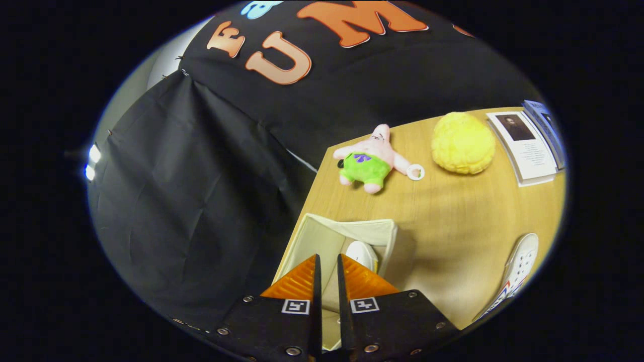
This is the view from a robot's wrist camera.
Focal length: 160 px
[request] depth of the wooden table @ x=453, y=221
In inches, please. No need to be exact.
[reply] Looks like 11 inches.
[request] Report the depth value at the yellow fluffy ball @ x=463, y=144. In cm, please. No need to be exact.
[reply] Depth: 25 centimetres.
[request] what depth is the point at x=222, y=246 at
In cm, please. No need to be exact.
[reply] Roughly 74 centimetres from the viewpoint.
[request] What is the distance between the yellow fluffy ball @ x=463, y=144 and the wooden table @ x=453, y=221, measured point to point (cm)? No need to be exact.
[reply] 20 centimetres
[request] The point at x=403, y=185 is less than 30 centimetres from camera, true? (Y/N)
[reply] N
